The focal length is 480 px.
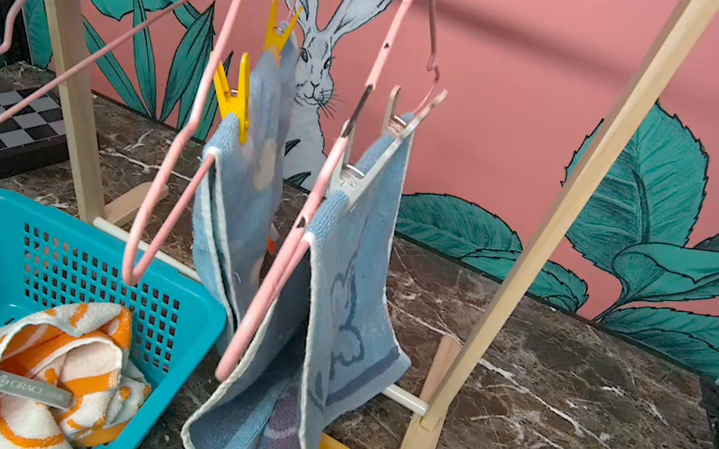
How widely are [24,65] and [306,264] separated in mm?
763

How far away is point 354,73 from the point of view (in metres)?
0.651

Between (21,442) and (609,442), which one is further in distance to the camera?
(609,442)

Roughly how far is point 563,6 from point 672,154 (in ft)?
0.650

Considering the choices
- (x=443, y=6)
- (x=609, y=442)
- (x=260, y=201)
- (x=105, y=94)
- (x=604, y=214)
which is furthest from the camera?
(x=105, y=94)

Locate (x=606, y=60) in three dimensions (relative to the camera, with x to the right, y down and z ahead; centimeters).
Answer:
(26.4, -16.2, 55.9)

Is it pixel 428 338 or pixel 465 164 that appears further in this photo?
pixel 465 164

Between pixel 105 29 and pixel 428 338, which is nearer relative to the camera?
pixel 428 338

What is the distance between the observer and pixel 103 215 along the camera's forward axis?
526mm

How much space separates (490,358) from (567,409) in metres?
0.092

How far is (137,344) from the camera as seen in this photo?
0.411 meters

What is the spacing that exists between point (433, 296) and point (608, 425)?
8.93 inches

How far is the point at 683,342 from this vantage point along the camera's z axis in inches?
26.34

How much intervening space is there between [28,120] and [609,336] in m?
0.810

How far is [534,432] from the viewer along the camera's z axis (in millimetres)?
498

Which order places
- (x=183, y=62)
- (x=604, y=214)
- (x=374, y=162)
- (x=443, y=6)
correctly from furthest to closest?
(x=183, y=62) → (x=604, y=214) → (x=443, y=6) → (x=374, y=162)

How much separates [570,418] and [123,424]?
450 mm

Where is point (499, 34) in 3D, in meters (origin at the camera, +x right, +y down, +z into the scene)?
(0.156, -0.199, 0.580)

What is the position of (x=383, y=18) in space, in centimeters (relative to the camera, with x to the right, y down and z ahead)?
(2.5, -23.2, 61.0)

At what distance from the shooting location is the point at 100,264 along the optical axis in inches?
15.42

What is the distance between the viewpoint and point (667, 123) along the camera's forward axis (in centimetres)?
56.6

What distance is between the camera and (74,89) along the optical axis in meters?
0.429

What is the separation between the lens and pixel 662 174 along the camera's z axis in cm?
58.9
